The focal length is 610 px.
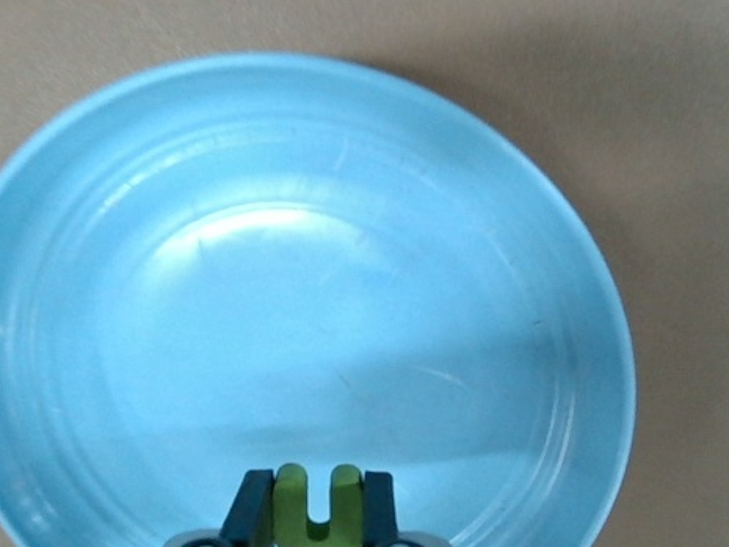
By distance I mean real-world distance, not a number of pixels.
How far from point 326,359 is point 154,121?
85 mm

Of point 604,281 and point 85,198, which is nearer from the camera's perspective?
point 604,281

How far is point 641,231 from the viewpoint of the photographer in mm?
177

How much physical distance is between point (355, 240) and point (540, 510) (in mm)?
102

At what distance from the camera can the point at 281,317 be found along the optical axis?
18.6cm

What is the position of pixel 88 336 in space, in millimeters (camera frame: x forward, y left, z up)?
(192, 88, -20)

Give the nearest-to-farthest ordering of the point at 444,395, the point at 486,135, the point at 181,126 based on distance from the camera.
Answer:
1. the point at 486,135
2. the point at 181,126
3. the point at 444,395

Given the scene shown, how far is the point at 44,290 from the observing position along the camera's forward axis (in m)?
0.185

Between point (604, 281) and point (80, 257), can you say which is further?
point (80, 257)

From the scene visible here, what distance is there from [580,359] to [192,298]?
116 mm

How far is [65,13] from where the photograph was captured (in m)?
0.171

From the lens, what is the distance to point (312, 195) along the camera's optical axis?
17.5cm

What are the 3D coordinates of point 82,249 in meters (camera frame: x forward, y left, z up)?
(0.182, 0.085, 0.007)

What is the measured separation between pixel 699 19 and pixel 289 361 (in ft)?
0.485

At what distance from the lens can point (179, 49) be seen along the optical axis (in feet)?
0.563

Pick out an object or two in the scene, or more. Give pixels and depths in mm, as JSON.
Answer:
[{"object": "small green letter", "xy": [317, 546], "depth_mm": 148}]

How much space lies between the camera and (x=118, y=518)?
0.208 metres

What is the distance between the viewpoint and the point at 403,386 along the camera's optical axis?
19.0 centimetres
